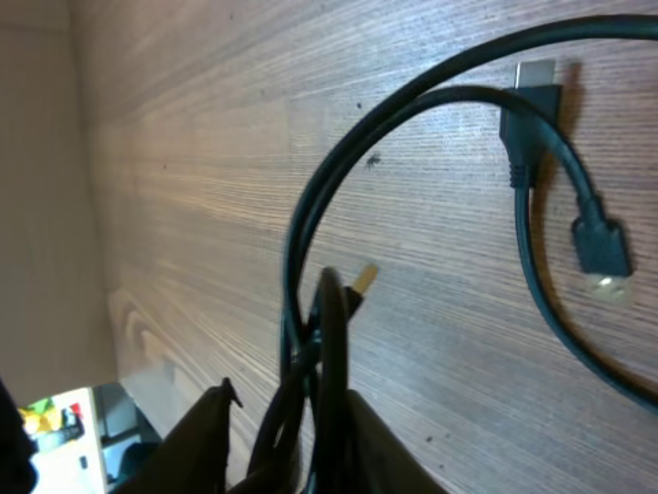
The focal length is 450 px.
depth order the point at (98, 70) vs the point at (52, 201) - farther - The point at (52, 201).
depth order the point at (102, 276) vs the point at (263, 305) - farther - The point at (102, 276).
depth order the point at (45, 324) vs the point at (525, 199) - farther - The point at (45, 324).
the point at (517, 269) observed depth - 217 millimetres.
range the point at (517, 269) to the point at (52, 201) - 809 millimetres.
the point at (98, 70) / the point at (45, 324) distance - 479 millimetres.
the point at (263, 305) → the point at (525, 199) length - 251 millimetres.
